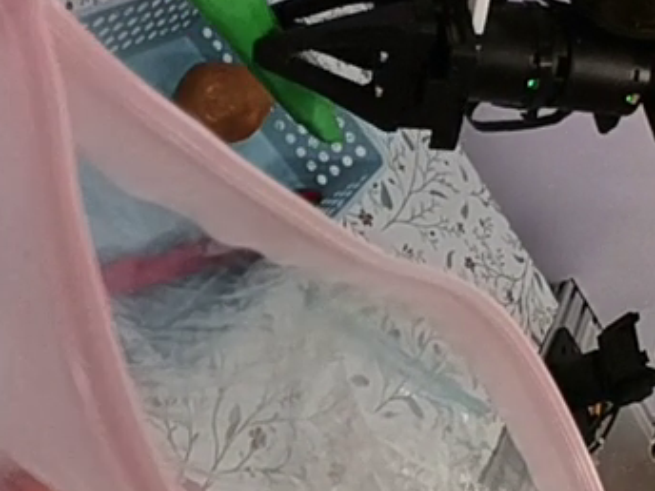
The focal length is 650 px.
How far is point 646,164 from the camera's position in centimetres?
76.8

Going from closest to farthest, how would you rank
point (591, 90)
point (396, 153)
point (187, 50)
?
point (591, 90) < point (187, 50) < point (396, 153)

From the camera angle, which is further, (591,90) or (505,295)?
(505,295)

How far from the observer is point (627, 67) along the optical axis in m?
0.30

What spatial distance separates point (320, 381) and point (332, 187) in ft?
0.55

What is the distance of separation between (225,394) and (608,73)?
12.14 inches

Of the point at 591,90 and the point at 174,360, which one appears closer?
the point at 591,90

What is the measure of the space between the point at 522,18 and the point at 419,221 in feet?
1.28

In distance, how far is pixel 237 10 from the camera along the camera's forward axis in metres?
0.29

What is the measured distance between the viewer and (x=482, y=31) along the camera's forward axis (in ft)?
0.97

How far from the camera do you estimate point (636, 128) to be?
2.480 feet

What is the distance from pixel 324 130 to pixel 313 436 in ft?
0.74

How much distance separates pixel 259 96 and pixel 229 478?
11.20 inches

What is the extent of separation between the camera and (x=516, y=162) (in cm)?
85.2

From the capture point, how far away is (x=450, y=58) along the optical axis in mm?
284

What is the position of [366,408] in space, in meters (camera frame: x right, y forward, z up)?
(0.030, 0.501, -0.128)

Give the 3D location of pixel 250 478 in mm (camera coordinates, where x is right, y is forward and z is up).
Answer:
(-52, 407, -153)

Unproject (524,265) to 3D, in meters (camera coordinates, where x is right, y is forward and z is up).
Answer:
(0.252, 0.804, -0.026)

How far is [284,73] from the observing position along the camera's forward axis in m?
0.32

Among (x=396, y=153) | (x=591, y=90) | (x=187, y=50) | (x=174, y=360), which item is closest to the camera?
(x=591, y=90)

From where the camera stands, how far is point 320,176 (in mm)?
555

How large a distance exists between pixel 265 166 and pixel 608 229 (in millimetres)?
521
